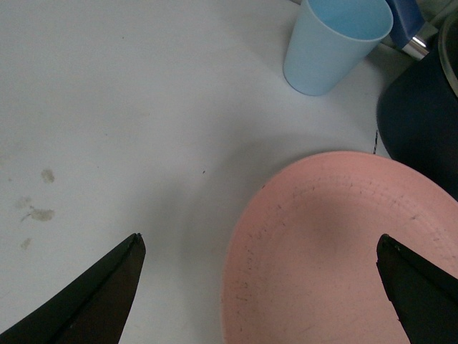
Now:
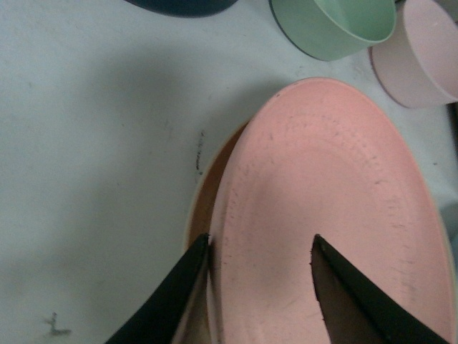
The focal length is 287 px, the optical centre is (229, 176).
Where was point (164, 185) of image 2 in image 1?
out of view
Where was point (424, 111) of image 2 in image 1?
out of view
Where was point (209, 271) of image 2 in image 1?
on the gripper
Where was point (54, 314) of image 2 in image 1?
out of view
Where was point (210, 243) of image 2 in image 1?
on the gripper
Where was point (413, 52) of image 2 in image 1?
out of view
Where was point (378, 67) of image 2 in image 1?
out of view
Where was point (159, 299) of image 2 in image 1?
on the gripper
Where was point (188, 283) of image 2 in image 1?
on the gripper
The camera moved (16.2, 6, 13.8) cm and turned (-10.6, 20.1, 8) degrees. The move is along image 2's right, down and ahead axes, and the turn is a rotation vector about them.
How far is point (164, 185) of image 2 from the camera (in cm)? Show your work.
Same point in image 1: out of view, so can't triangulate
Depth ≈ 16.5 cm
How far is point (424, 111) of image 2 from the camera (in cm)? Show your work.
Same point in image 1: out of view, so can't triangulate
Depth ≈ 33.3 cm
